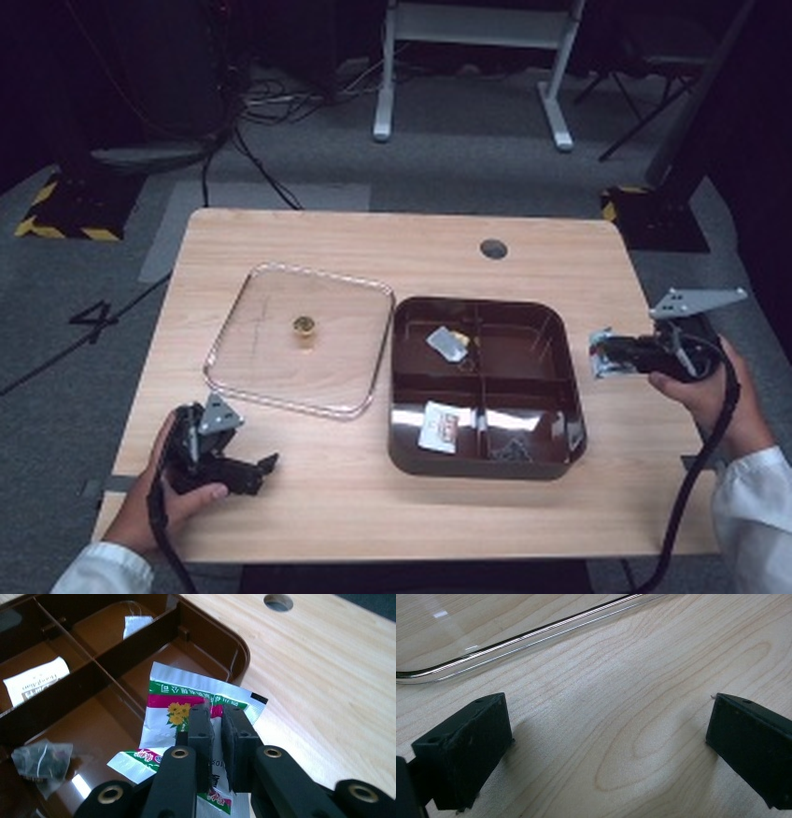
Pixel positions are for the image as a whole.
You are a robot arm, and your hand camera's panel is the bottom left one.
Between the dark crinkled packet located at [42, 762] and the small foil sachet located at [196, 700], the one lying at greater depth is the dark crinkled packet.
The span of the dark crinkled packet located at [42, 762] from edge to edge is 4 cm.
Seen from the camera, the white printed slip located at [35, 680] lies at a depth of 25 cm.
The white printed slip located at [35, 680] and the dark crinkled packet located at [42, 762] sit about 12 cm from each other.
